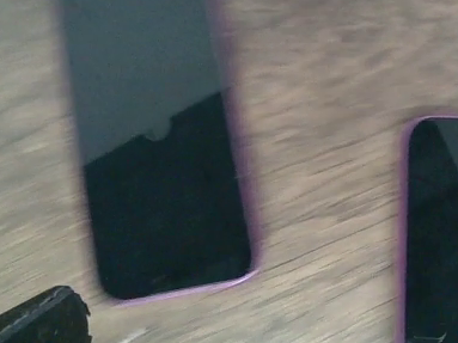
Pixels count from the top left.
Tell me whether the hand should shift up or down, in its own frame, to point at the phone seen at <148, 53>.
up
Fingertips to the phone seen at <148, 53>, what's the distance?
about 14.2 centimetres
